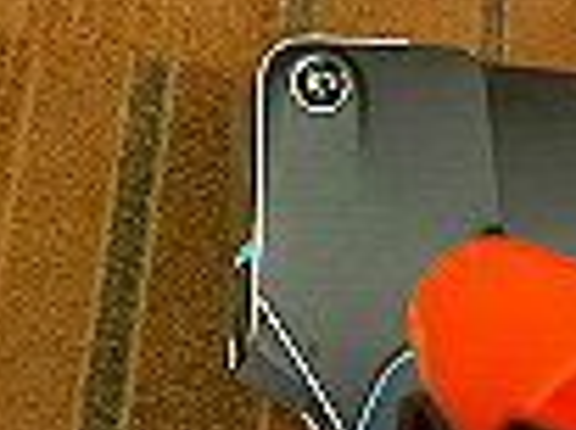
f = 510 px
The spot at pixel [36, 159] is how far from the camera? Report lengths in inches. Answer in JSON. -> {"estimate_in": 27.6}
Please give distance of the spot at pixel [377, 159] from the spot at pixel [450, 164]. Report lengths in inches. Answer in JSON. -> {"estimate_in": 2.7}
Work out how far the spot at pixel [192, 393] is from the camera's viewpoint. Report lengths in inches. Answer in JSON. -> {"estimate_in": 27.4}
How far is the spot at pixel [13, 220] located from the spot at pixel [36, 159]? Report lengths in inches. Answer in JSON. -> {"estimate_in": 3.3}
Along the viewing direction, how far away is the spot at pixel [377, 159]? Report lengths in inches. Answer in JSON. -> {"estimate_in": 17.7}
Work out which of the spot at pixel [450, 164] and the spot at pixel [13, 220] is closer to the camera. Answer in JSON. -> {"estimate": "spot at pixel [450, 164]"}
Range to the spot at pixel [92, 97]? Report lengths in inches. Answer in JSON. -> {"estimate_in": 28.1}
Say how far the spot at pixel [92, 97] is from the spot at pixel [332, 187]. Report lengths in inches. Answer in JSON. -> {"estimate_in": 16.8}
